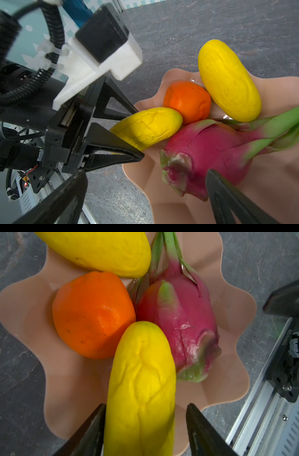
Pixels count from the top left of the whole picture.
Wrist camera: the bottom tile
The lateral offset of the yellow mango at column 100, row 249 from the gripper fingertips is 3.6 centimetres left.
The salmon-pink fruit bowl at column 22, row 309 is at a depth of 10.2 centimetres.
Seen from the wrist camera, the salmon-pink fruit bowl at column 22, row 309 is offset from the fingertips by 9.9 centimetres left.
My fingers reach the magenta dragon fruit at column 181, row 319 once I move 3.2 centimetres right, 5.6 centimetres up and 3.9 centimetres forward.
